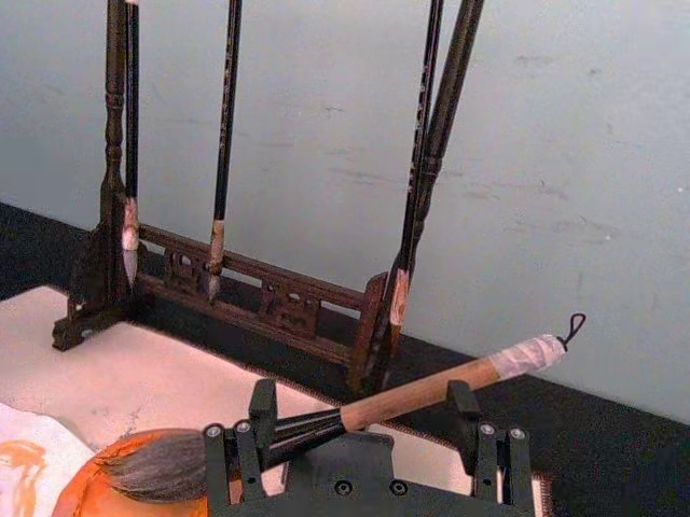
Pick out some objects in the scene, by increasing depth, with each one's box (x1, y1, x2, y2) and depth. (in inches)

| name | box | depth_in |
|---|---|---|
| wooden handle calligraphy brush | [102, 315, 585, 502] | 9.4 |
| wooden handle calligraphy brush | [389, 0, 443, 348] | 10.7 |
| wooden handle calligraphy brush | [208, 0, 242, 302] | 12.3 |
| dark wooden brush stand | [53, 0, 482, 394] | 12.6 |
| white felt mat | [0, 288, 471, 493] | 13.3 |
| wooden handle calligraphy brush | [122, 0, 139, 287] | 13.3 |

